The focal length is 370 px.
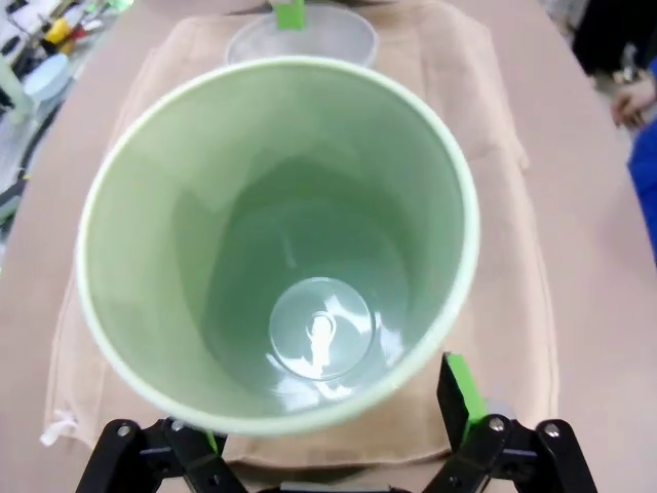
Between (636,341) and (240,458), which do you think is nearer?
(240,458)

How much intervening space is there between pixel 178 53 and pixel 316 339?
31.6cm

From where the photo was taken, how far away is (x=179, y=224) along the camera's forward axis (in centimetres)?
10.8

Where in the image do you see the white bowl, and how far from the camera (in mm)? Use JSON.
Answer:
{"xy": [308, 40], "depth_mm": 269}

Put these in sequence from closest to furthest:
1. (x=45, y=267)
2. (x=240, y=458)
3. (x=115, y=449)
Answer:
(x=115, y=449)
(x=240, y=458)
(x=45, y=267)

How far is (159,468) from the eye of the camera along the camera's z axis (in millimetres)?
87

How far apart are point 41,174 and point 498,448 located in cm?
43.3

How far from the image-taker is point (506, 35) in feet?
1.070

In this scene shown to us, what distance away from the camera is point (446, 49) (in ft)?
0.953

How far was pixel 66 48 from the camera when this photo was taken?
2.011 feet

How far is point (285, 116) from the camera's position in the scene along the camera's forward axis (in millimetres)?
103

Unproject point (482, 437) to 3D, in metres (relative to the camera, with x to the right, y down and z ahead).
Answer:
(0.040, 0.049, 0.086)

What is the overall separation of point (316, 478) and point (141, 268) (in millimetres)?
158

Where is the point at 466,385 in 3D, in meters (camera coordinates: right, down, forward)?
(0.042, 0.041, 0.108)

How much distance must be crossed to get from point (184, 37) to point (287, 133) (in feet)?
1.042

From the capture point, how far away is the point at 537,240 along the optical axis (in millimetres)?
239

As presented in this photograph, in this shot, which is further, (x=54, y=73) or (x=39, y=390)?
(x=54, y=73)

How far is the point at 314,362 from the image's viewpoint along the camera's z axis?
17.3cm
